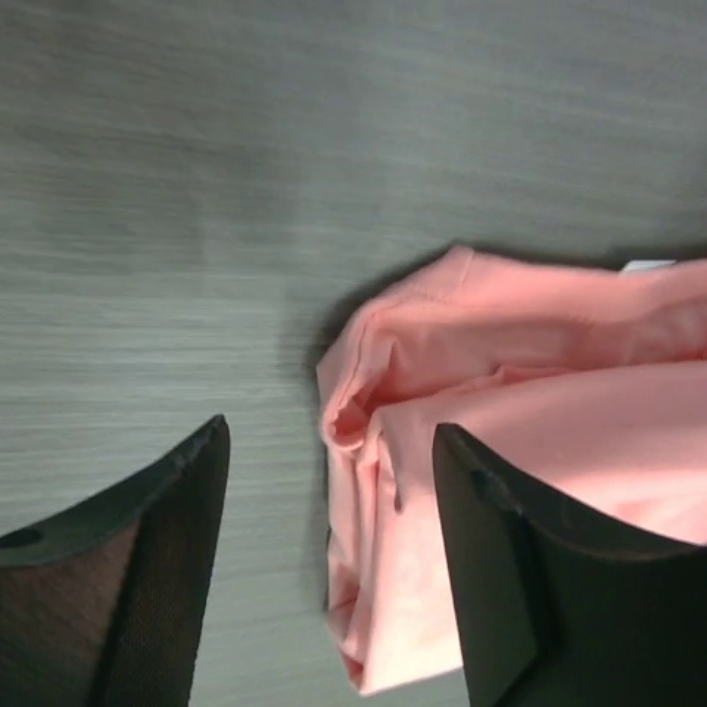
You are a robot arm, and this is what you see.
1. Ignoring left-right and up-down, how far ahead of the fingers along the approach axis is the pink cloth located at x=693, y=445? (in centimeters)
2.1 cm
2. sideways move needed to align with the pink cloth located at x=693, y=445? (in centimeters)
12.3 cm right
